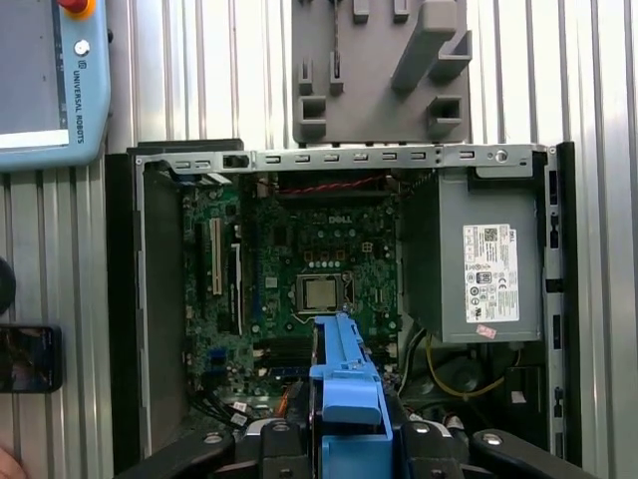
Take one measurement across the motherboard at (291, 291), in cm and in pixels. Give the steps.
True span ≈ 24.3 cm
Edges: (185, 293), (397, 290)
Span in the image = √((397 − 185)² + (293 − 290)²) = 212 px
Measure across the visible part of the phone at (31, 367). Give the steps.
True span ≈ 7.9 cm
Edges: (31, 325), (31, 392)
Span in the image = 392 − 325 = 67 px
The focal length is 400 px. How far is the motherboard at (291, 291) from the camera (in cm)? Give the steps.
Depth = focal length × true span ÷ span in the image = 400 × 24.3 ÷ 212 = 45.8 cm
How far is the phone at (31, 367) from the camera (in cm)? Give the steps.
Depth = focal length × true span ÷ span in the image = 400 × 7.9 ÷ 67 = 47.2 cm
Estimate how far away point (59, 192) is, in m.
0.468
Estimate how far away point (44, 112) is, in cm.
43.7
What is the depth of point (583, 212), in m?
0.469
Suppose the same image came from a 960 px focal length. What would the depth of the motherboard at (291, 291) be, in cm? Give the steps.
Depth = focal length × true span ÷ span in the image = 960 × 24.3 ÷ 212 = 110.0 cm
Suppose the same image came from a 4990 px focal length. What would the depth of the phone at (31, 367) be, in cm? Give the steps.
Depth = focal length × true span ÷ span in the image = 4990 × 7.9 ÷ 67 = 588.4 cm
